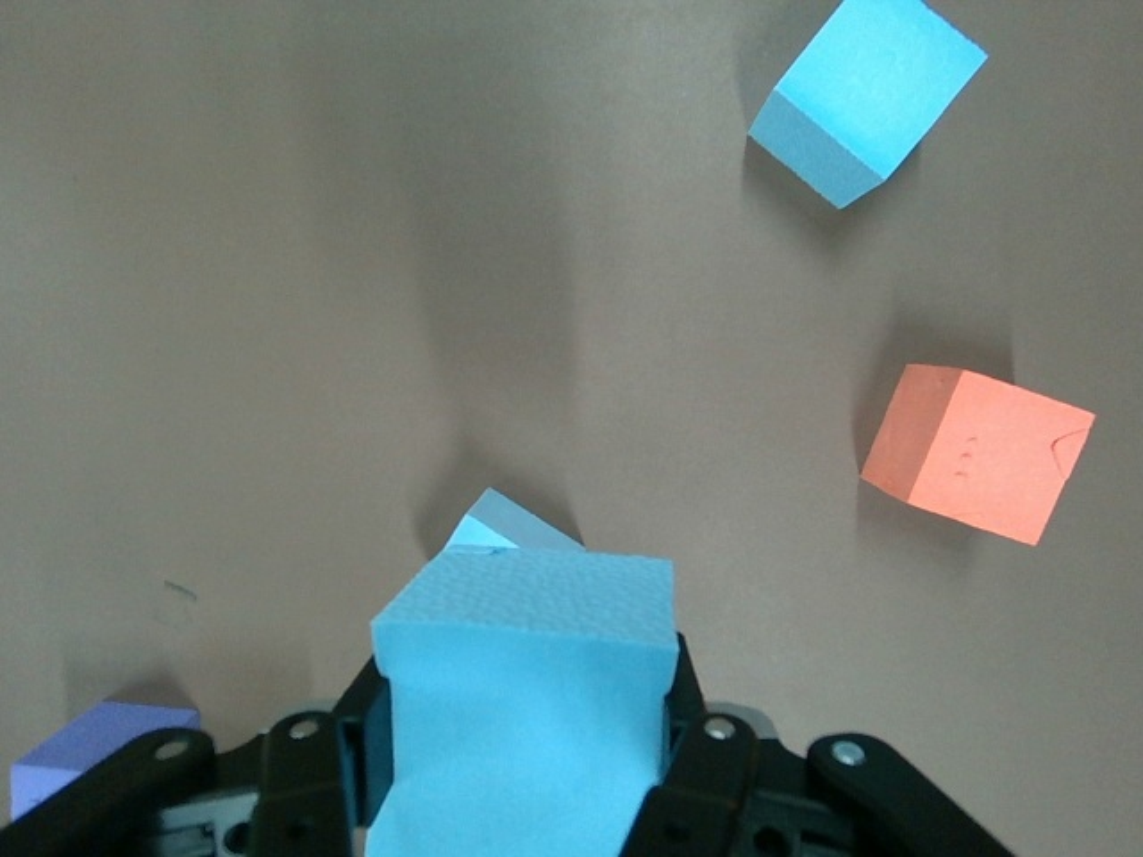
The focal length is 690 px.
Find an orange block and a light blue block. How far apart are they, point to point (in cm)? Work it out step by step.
Orange block: at (977, 450), depth ≈ 29.4 cm
Light blue block: at (886, 63), depth ≈ 27.6 cm
Gap across the image ≈ 16.3 cm
Depth gap = 29.4 - 27.6 = 1.8 cm
Straight-line distance = sqrt(gap across the image^2 + depth gap^2) = sqrt(16.3^2 + 1.8^2) = 16.4 cm
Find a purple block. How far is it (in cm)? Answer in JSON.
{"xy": [104, 727], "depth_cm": 37.0}
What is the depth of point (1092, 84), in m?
0.327
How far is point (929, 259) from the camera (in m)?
0.341
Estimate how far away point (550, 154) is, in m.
0.343
